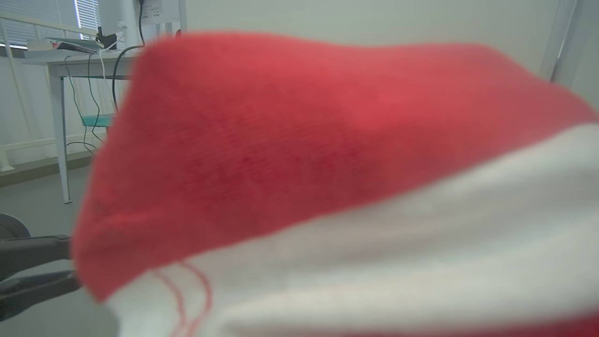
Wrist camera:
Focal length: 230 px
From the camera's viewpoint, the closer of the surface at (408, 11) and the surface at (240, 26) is the surface at (408, 11).
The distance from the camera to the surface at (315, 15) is 57 centimetres.
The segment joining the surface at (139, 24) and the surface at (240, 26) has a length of 68 centimetres.
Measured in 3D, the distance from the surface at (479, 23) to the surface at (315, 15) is 38 centimetres.
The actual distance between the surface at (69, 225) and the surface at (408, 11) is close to 156 centimetres.
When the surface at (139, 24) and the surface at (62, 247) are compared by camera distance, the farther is the surface at (139, 24).
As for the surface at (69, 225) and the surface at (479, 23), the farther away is the surface at (69, 225).
